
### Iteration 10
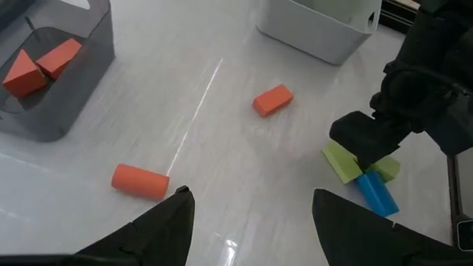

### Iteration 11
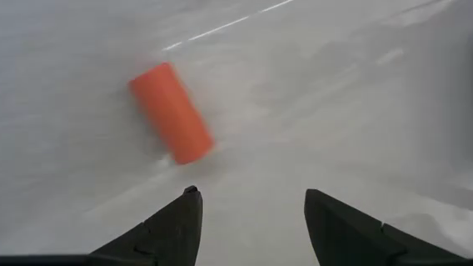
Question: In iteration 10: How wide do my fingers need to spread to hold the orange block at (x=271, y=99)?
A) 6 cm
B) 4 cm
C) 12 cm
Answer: B

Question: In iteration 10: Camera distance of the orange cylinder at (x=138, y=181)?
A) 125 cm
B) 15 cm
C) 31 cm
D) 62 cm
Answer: C

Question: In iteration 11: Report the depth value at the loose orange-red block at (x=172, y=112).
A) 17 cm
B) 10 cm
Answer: A

